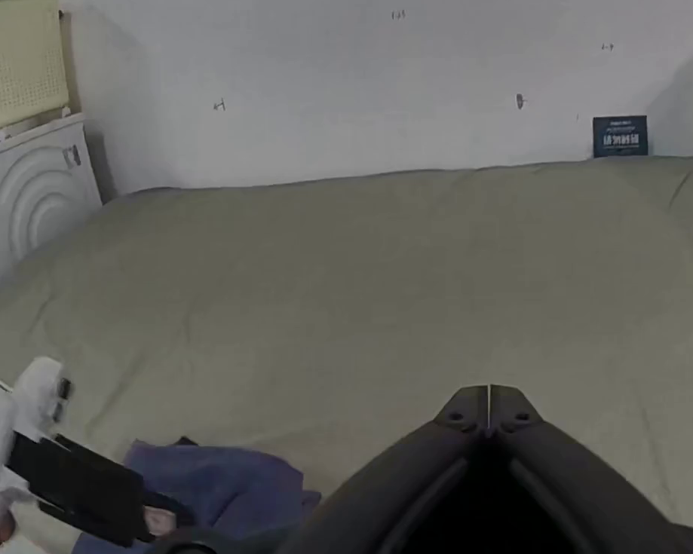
Pixel (620, 427) lies at roughly 33.1 cm from the camera.
Going straight from pixel (454, 175) to pixel (397, 224) covers 34.2 cm.
The camera is separated from pixel (474, 224) by 78.6 cm.
Seen from the camera, pixel (553, 67) lies at a depth of 99.4 cm.
The range from the camera to pixel (397, 224) is 85.9 cm.
